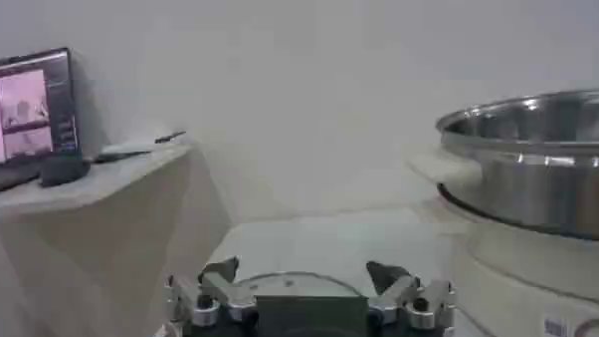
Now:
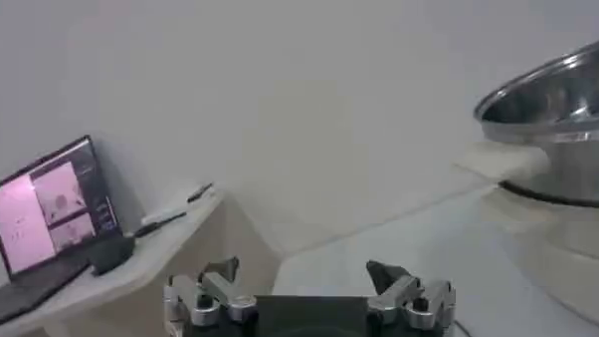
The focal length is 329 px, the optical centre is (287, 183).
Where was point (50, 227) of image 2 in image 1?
[5, 132]
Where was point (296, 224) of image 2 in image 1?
[255, 192]
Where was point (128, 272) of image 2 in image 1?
[76, 189]
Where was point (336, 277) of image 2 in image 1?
[279, 249]
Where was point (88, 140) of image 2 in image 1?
[66, 52]
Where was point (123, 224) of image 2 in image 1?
[84, 147]
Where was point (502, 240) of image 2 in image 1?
[434, 249]
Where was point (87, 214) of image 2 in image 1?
[47, 128]
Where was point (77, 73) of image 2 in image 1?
out of view
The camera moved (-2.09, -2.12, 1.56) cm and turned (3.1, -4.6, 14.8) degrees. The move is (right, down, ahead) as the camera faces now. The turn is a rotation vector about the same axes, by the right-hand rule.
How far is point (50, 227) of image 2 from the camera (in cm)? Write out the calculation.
In image 1: (5, 132)
Lens distortion: small
Without the rotation = (5, 132) rotated by (-3.1, 4.6, -14.8) degrees = (47, 218)
Shift in y = 218 - 227 = -9 px, too small to triangulate
Estimated depth: about 78.1 cm
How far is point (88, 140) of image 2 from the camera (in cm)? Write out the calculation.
In image 1: (66, 52)
Lens distortion: small
Without the rotation = (66, 52) rotated by (-3.1, 4.6, -14.8) degrees = (83, 131)
Shift in y = 131 - 140 = -9 px, too small to triangulate
Estimated depth: about 75.2 cm
